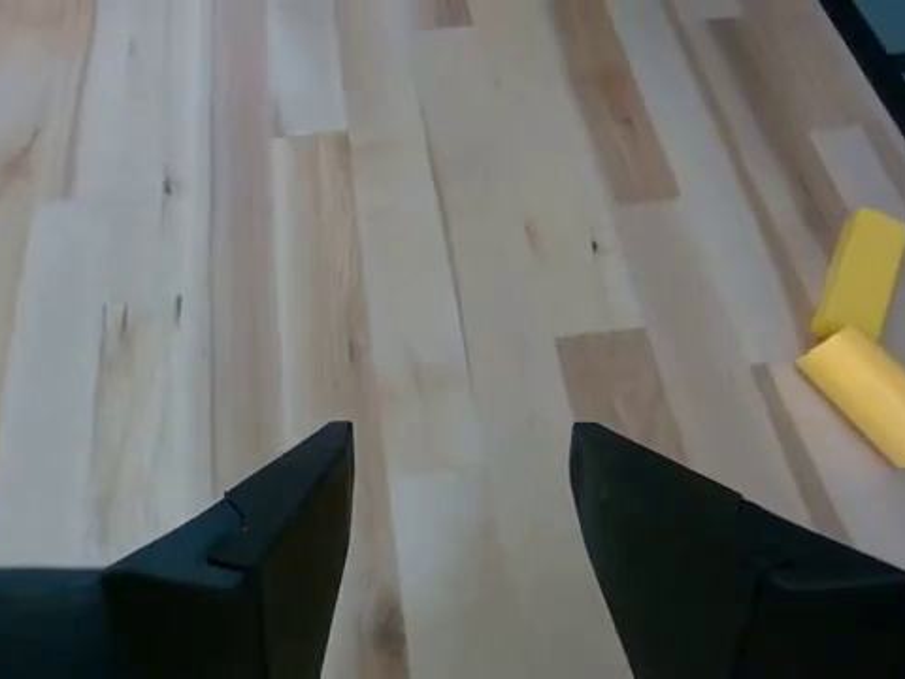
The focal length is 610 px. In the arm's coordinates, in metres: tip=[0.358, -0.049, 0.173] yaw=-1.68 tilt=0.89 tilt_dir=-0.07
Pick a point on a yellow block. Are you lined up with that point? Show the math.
Yellow block: pixel (858, 376)
Where the gripper would land, going straight down: (453, 598)
Gap right in the image ≈ 0.175 m
Gap up in the image ≈ 0.083 m
Image right, in the arm's axes = (cos(yaw), sin(yaw)) = (cos(-1.68), sin(-1.68)) = (-0.109, -0.994)
Image up, in the arm's axes = (-sin(yaw), cos(yaw)) = (0.994, -0.109)
Move = gap right × image right + gap up × image up = 0.175 × (-0.109, -0.994) + 0.083 × (0.994, -0.109) = (0.063, -0.183) m
Target = tip + move = (0.358, -0.049) + (0.063, -0.183) = (0.421, -0.232) m
Length of the move = √(0.063² + (-0.183)²) = 0.194 m
Lined up (within 0.02 m)? 0.194 ≥ 0.02, so no
